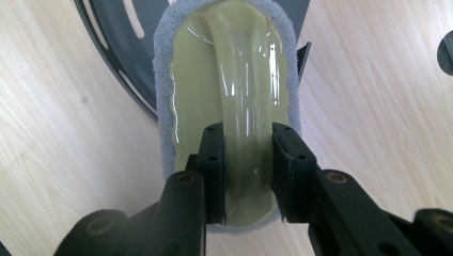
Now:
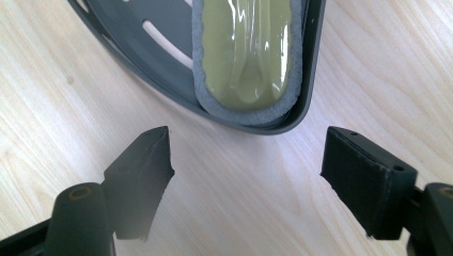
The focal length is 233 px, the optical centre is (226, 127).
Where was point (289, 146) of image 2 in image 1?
hidden
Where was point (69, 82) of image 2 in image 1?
[83, 101]
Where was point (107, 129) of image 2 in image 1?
[113, 144]
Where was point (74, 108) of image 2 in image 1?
[86, 123]
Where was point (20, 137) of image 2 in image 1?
[36, 142]
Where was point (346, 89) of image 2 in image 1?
[310, 132]
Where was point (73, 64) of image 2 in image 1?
[87, 86]
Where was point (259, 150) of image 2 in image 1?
hidden
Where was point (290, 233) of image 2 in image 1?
[252, 235]
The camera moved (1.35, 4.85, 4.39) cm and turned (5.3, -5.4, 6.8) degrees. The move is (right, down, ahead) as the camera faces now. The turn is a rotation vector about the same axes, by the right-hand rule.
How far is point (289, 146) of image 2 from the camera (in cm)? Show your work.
Same point in image 1: hidden, so can't triangulate
Depth ≈ 19.7 cm
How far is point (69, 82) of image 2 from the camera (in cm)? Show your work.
Same point in image 1: (83, 101)
Lens distortion: small
Corrected for the turn = (83, 101) rotated by (-5.3, 5.4, -6.8) degrees = (111, 138)
Parallax in y = 138 − 82 = 56 px
Pixels from centre = 138 − 127 = 11 px
Depth = (focal length × move down − pixels from centre × move ahead) ÷ parallax = (233 × 4.85 − 11 × 4.39) ÷ 56 = (1130.05 − 48.29) ÷ 56 = 1081.76 ÷ 56 = 19.3 cm
